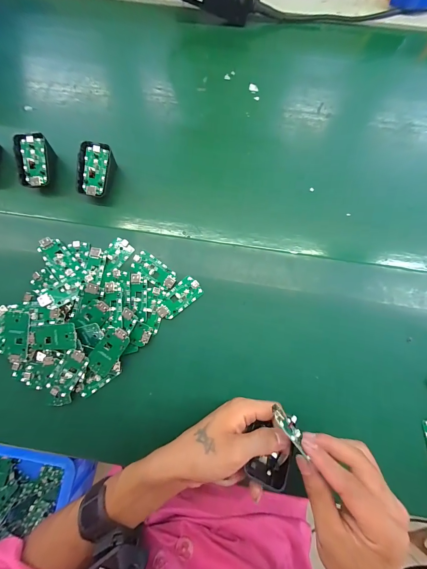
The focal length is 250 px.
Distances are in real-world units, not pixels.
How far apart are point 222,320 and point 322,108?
0.359 m

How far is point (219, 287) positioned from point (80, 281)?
179mm

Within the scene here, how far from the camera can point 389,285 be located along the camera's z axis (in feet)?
1.089

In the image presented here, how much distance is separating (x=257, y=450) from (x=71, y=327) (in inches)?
9.68

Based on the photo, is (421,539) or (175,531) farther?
(421,539)

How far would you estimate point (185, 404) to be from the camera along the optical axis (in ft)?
1.051

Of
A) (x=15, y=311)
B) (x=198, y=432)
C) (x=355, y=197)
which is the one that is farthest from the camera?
(x=355, y=197)

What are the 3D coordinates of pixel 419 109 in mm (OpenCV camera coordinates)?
(315, -269, 389)

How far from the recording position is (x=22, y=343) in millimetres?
312

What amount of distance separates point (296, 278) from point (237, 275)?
3.11 inches

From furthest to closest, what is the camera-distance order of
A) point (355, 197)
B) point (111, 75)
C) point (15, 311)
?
point (355, 197), point (111, 75), point (15, 311)

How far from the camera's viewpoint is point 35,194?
0.367m

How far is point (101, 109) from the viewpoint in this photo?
0.405m

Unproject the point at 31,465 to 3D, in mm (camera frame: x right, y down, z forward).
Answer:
(-428, 425, 595)

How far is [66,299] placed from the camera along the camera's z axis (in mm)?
312

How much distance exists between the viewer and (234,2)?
38.3 cm

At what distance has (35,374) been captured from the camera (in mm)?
315

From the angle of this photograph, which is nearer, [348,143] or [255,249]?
[255,249]

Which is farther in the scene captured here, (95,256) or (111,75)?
(111,75)

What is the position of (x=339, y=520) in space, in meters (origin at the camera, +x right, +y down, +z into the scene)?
(0.107, 0.200, 0.215)

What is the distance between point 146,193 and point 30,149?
172 millimetres

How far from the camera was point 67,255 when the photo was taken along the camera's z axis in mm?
337

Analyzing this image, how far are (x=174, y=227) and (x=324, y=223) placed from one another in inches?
12.35
